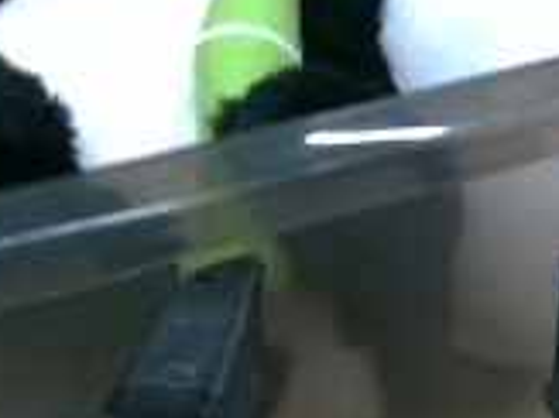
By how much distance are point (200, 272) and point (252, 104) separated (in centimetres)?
3.3

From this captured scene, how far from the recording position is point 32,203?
0.08m

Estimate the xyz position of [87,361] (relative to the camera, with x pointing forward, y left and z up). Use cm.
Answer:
(10.1, 2.5, -2.1)

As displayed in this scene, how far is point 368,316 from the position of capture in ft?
0.38

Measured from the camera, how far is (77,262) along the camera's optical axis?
77 millimetres

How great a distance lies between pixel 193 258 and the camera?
0.09m

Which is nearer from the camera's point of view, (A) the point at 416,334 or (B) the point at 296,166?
(B) the point at 296,166

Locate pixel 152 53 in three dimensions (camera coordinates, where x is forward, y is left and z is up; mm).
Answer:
(149, 24, 30)

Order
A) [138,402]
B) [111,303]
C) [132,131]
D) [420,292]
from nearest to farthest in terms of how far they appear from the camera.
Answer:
[138,402]
[111,303]
[420,292]
[132,131]

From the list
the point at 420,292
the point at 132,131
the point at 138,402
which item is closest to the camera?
the point at 138,402

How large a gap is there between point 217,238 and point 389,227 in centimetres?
2.7

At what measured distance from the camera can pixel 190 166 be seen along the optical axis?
8.0 cm

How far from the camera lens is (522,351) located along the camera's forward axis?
0.15 m

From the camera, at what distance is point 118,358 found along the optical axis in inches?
4.03

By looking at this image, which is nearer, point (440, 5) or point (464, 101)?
point (464, 101)

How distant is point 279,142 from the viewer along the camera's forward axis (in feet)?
0.27

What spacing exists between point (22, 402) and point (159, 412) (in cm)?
4.5

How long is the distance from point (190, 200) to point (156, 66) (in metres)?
0.08

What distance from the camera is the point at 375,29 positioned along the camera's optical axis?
0.16m

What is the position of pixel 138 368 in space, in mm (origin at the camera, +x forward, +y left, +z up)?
(70, 13, -15)

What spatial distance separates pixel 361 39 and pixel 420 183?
0.09 m

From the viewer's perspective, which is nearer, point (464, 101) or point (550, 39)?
point (464, 101)

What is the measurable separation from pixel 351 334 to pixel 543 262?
0.03 m
